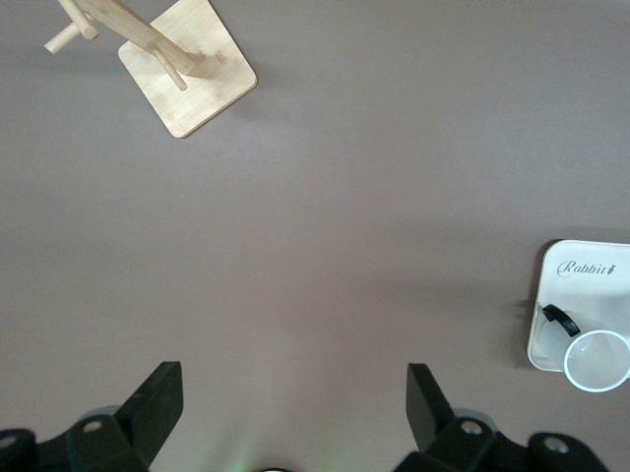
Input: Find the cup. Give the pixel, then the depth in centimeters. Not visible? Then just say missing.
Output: (597, 360), 60.6 cm
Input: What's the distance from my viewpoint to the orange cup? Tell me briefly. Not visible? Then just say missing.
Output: missing
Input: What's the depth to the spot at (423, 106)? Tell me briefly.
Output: The depth is 58.0 cm.
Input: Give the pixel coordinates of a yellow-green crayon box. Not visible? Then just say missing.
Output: missing
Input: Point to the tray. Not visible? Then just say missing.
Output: (582, 285)
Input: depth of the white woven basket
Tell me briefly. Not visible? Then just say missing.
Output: missing
